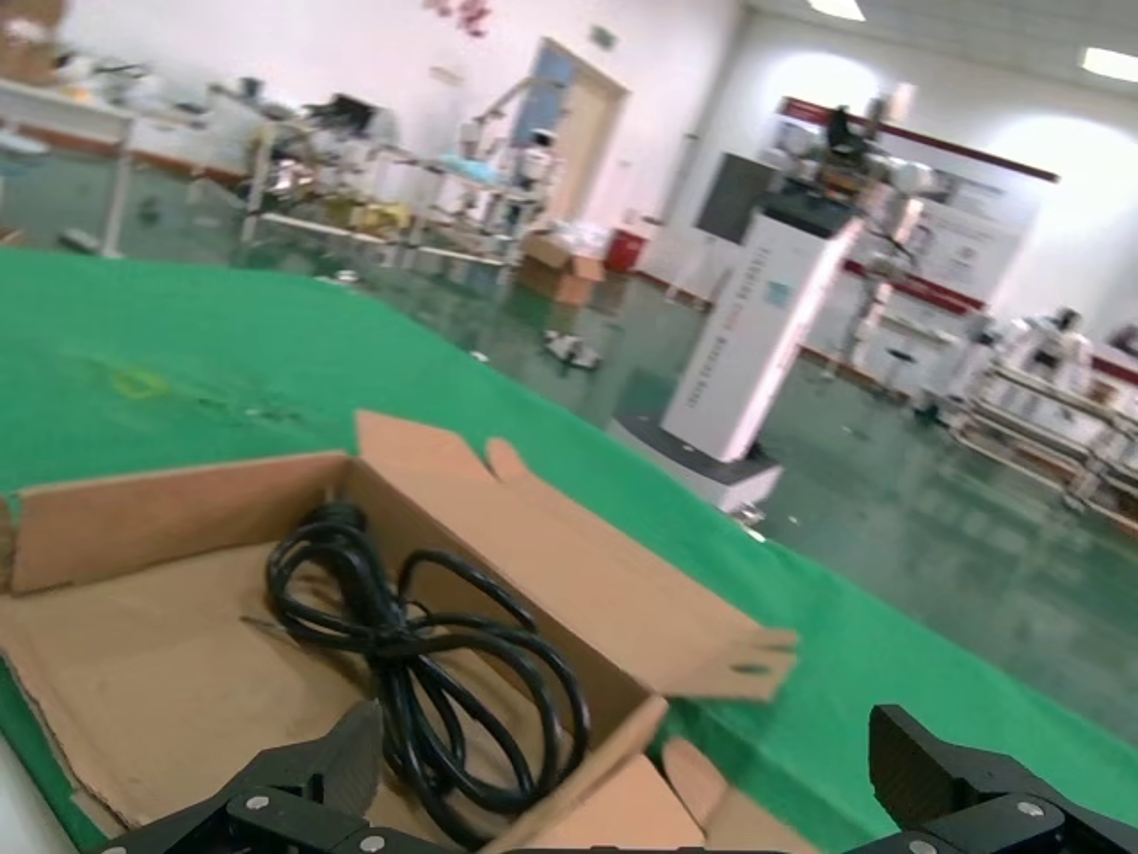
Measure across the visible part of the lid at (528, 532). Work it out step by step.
Physical span ≈ 31.2 cm
Edges: (358, 420), (773, 695)
Span in the image = √((773 - 358)² + (695 - 420)²) = 498 px
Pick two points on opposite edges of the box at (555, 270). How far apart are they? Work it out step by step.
Physical span ≈ 60.7 cm
Edges: (525, 257), (593, 288)
Span in the image = √((593 - 525)² + (288 - 257)²) = 75 px
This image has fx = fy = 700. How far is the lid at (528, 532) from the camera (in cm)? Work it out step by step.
Depth = focal length × physical span / span in the image = 700 × 31.2 / 498 = 43.9 cm
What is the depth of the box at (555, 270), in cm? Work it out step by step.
Depth = focal length × physical span / span in the image = 700 × 60.7 / 75 = 566.5 cm
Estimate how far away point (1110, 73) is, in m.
5.204
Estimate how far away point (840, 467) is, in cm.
407.5
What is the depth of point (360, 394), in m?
0.653
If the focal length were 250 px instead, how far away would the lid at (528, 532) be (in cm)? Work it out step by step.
Depth = focal length × physical span / span in the image = 250 × 31.2 / 498 = 15.7 cm
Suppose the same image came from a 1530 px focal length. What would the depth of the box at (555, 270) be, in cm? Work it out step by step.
Depth = focal length × physical span / span in the image = 1530 × 60.7 / 75 = 1238.3 cm
